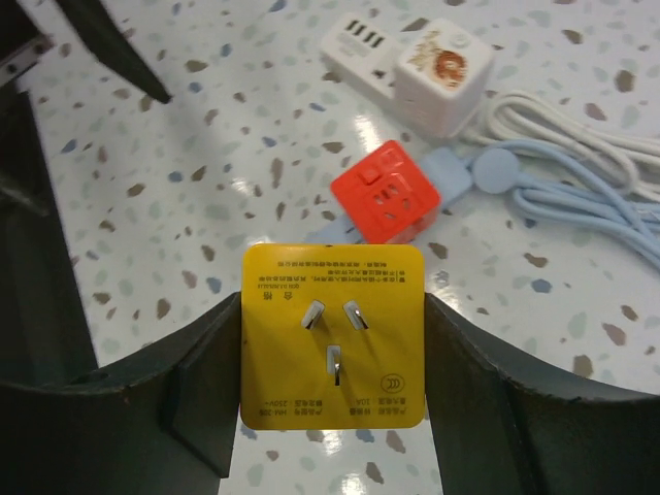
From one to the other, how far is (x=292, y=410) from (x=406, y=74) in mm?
252

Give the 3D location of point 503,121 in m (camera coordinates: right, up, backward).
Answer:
(0.144, 0.116, -0.351)

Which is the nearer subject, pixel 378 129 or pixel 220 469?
pixel 220 469

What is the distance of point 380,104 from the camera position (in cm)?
38.2

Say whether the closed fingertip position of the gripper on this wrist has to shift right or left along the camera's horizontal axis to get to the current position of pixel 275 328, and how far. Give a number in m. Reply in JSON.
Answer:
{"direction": "left", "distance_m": 0.019}

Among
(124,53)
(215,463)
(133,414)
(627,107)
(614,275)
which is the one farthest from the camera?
(627,107)

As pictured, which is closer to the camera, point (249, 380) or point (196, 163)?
point (249, 380)

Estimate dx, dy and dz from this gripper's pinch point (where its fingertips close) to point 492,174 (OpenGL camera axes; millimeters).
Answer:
(127, 82, -179)

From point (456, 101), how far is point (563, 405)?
0.893 ft

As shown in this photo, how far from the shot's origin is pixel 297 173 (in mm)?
392

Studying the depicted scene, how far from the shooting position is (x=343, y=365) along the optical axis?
129 mm

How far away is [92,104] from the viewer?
0.448 m

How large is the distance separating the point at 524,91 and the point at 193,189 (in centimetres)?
32.1

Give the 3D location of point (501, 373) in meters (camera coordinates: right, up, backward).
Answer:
(0.031, -0.023, -0.077)

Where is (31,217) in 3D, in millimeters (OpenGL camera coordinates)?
(-330, 39, -431)

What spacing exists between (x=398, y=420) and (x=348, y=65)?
33.0 cm

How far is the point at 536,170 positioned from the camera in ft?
1.163

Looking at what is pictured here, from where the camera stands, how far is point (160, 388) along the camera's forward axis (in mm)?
74

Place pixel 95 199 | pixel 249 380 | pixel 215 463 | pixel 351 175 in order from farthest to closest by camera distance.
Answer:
1. pixel 95 199
2. pixel 351 175
3. pixel 249 380
4. pixel 215 463

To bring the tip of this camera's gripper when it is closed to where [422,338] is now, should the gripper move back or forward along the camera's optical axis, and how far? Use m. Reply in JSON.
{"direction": "back", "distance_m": 0.018}

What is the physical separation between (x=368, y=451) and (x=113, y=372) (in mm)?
304

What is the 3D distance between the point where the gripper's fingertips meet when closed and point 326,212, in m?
0.238

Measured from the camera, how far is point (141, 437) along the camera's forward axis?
0.218 ft

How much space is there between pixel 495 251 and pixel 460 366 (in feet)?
0.904

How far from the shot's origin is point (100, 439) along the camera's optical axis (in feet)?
0.185

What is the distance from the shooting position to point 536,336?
0.331 metres

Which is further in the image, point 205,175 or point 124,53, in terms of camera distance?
point 205,175
